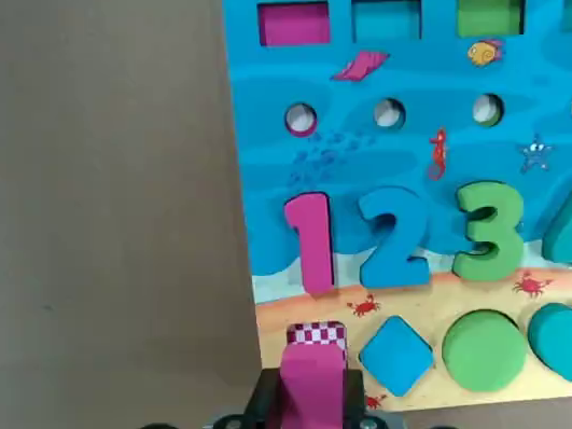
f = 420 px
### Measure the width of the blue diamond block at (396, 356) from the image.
Something like 26 mm.

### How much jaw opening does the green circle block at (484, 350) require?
Just about 34 mm.

